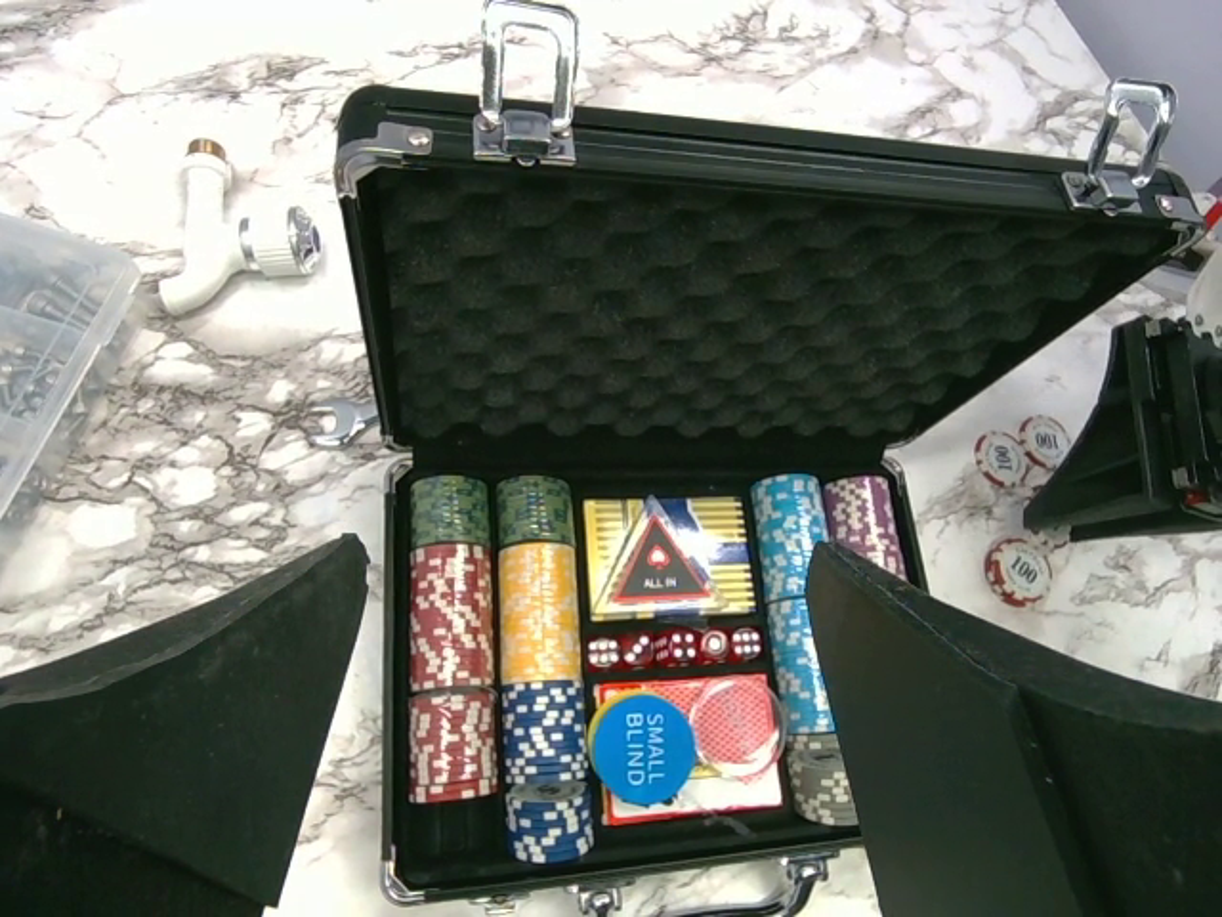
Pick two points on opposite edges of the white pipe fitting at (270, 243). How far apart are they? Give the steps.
Real size ≈ 7.5 cm
Edge pixels: (185, 226), (319, 253)
Size in pixels = √((319 − 185)² + (253 − 226)²) = 137 px
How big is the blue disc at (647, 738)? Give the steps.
Real size ≈ 5.0 cm
Edge pixels: (626, 801), (661, 698)
Size in pixels = √((661 − 626)² + (801 − 698)²) = 109 px
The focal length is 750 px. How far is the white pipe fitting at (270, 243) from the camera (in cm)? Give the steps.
Depth = focal length × real size / size in pixels = 750 × 7.5 / 137 = 41.1 cm
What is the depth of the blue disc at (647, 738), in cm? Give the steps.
Depth = focal length × real size / size in pixels = 750 × 5.0 / 109 = 34.4 cm
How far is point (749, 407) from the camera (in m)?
0.396
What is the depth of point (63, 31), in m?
0.468
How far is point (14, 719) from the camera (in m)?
0.065
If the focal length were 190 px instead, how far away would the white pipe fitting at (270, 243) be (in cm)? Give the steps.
Depth = focal length × real size / size in pixels = 190 × 7.5 / 137 = 10.4 cm
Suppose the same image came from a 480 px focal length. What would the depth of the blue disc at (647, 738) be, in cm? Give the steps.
Depth = focal length × real size / size in pixels = 480 × 5.0 / 109 = 22.0 cm
